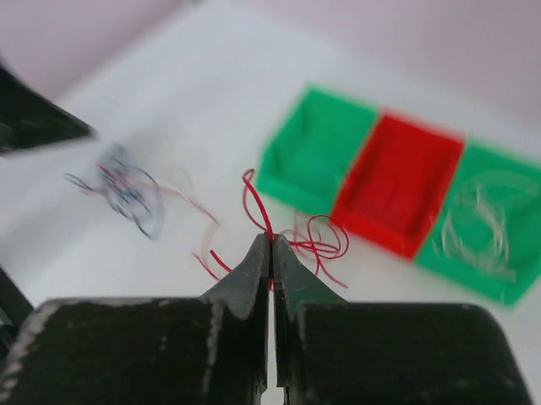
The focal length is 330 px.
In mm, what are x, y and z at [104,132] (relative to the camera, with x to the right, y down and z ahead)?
(-303, -123, 605)

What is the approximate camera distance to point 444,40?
1.719ft

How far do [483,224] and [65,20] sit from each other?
2.735 ft

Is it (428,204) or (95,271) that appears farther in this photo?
(95,271)

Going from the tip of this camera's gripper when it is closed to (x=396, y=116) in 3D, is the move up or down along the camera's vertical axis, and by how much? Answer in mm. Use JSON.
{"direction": "up", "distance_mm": 135}

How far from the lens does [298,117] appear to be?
1.740 feet

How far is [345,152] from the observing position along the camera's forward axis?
0.527 meters

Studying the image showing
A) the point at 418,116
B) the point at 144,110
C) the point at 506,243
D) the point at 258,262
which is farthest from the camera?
the point at 144,110

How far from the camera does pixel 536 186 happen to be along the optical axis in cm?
40.9

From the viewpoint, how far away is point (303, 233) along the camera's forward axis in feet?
1.568

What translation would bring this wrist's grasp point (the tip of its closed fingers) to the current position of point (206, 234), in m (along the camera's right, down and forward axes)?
(-0.093, 0.036, 0.344)

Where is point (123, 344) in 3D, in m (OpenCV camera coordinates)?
(-0.014, 0.014, 0.031)

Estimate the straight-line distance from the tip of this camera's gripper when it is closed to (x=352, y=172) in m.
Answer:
0.322

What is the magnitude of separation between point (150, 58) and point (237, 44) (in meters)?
0.184

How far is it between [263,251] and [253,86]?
1.830ft

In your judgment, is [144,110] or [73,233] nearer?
[73,233]

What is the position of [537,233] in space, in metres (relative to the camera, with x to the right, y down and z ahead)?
(0.303, 0.039, 0.364)

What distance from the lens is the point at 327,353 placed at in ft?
0.099

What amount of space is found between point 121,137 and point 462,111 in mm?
593

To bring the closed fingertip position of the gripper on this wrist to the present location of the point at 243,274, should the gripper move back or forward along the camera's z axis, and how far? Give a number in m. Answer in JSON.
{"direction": "back", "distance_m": 0.054}

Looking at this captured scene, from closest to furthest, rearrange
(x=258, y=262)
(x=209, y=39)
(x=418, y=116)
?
(x=258, y=262)
(x=418, y=116)
(x=209, y=39)

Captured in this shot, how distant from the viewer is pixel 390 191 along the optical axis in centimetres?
48.6

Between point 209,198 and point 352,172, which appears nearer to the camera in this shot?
point 352,172

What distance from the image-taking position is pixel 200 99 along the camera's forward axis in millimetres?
621

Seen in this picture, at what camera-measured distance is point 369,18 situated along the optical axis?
0.581 m

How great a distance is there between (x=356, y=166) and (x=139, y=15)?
0.662 metres

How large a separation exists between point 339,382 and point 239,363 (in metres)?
0.029
